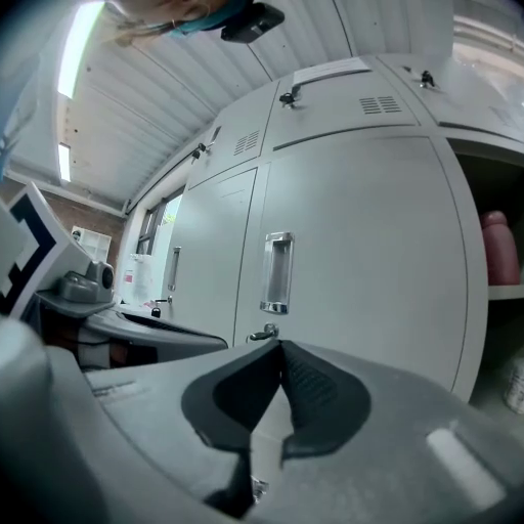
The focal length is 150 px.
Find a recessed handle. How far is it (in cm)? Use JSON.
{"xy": [276, 271], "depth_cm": 20.4}
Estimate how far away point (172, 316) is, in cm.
30.9
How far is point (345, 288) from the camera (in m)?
0.163
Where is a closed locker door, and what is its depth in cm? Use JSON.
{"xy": [363, 246], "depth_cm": 16.2}
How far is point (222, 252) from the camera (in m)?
0.261
